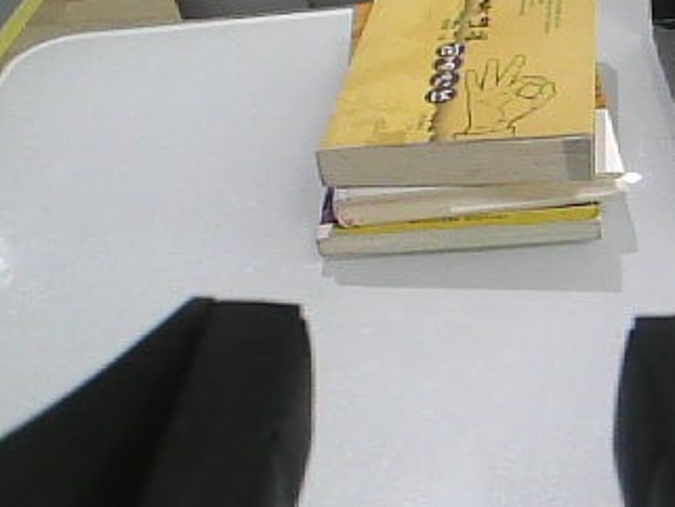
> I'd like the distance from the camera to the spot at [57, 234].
Looking through the camera, the spot at [57, 234] is about 63.0 cm away.
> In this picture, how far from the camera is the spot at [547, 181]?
The spot at [547, 181] is at a depth of 52.7 cm.
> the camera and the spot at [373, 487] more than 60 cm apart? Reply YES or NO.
NO
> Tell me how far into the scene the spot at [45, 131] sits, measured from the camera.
The spot at [45, 131] appears at a camera distance of 72.4 cm.
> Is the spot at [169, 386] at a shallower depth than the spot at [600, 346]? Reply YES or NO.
YES
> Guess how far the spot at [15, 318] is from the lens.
The spot at [15, 318] appears at a camera distance of 57.8 cm.
